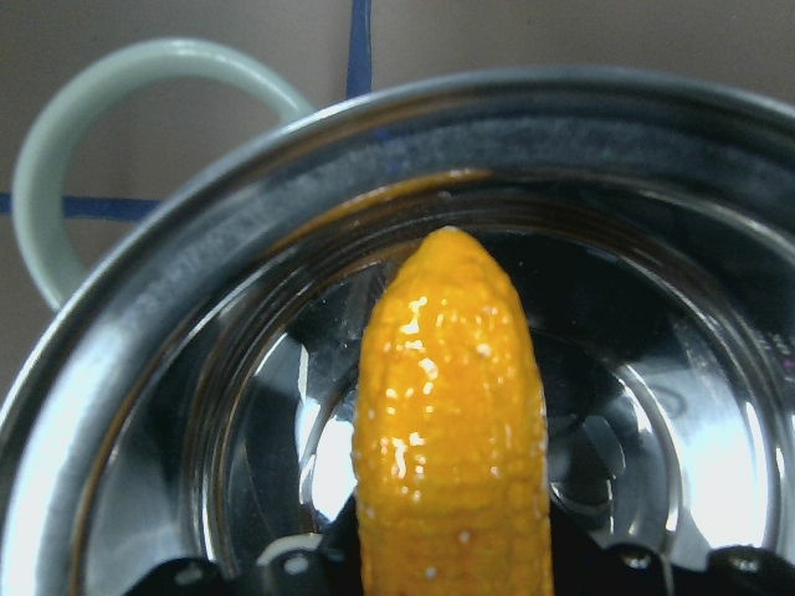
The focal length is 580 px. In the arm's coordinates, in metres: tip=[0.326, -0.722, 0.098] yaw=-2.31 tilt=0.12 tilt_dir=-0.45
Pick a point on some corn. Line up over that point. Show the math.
Corn: pixel (451, 422)
Going straight down, the gripper lands at: (442, 505)
Gap right in the image: about 0.002 m
Gap up in the image: about 0.032 m
Image right, in the arm's axes = (cos(yaw), sin(yaw)) = (cos(-2.31), sin(-2.31)) = (-0.674, -0.739)
Image up, in the arm's axes = (-sin(yaw), cos(yaw)) = (0.739, -0.674)
Move = gap right * image right + gap up * image up = 0.002 * (-0.674, -0.739) + 0.032 * (0.739, -0.674) = (0.022, -0.023) m
New position = tip + move = (0.326, -0.722) + (0.022, -0.023) = (0.348, -0.745) m
Distance to move = sqrt(0.022^2 + (-0.023)^2) = 0.032 m
Lined up to begin with (within 0.02 m)? 0.032 >= 0.02, so no
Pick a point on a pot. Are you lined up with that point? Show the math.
Pot: pixel (178, 410)
Going straight down, the gripper lands at: (442, 505)
Gap right in the image: about -0.076 m
Gap up in the image: about 0.027 m
Image right, in the arm's axes = (cos(yaw), sin(yaw)) = (cos(-2.31), sin(-2.31)) = (-0.674, -0.739)
Image up, in the arm's axes = (-sin(yaw), cos(yaw)) = (0.739, -0.674)
Move = gap right * image right + gap up * image up = -0.076 * (-0.674, -0.739) + 0.027 * (0.739, -0.674) = (0.071, 0.038) m
New position = tip + move = (0.326, -0.722) + (0.071, 0.038) = (0.397, -0.684) m
Distance to move = sqrt(0.071^2 + 0.038^2) = 0.081 m
Lined up (within 0.02 m)? 0.081 >= 0.02, so no
